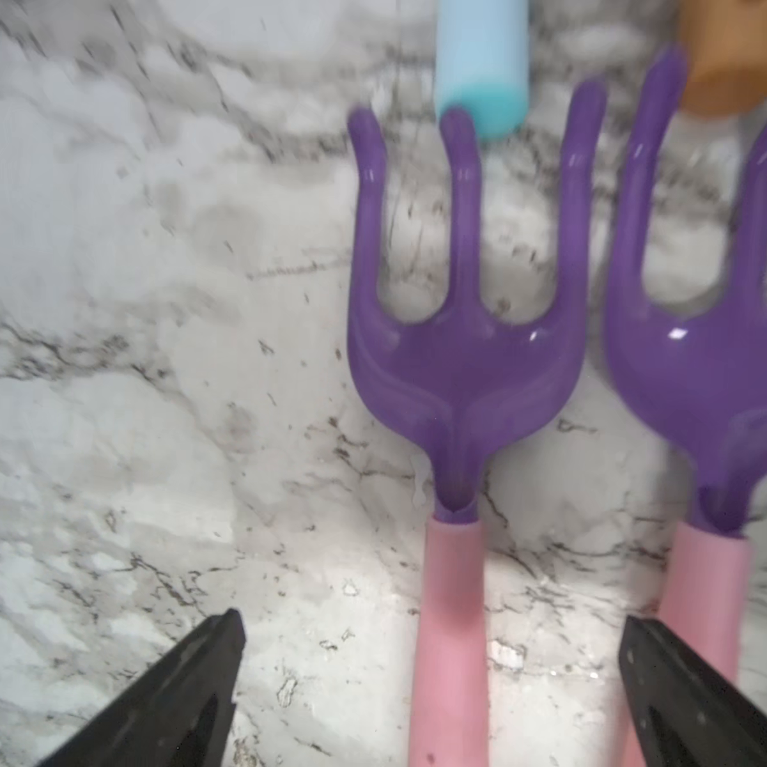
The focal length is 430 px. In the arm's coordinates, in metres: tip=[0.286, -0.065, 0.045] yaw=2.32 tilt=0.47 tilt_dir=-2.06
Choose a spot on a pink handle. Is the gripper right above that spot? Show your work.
Pink handle: pixel (705, 595)
Spot straight below the gripper: (440, 585)
Gap right in the image ≈ 0.067 m
Gap up in the image ≈ 0.002 m
Image right, in the arm's axes = (cos(yaw), sin(yaw)) = (cos(2.32), sin(2.32)) = (-0.681, 0.732)
Image up, in the arm's axes = (-sin(yaw), cos(yaw)) = (-0.732, -0.681)
Move = gap right × image right + gap up × image up = 0.067 × (-0.681, 0.732) + 0.002 × (-0.732, -0.681) = (-0.047, 0.048) m
Goal = tip + move = (0.286, -0.065) + (-0.047, 0.048) = (0.239, -0.017) m
Length of the move = √((-0.047)² + 0.048²) = 0.067 m
Lined up (within 0.02 m)? 0.067 ≥ 0.02, so no
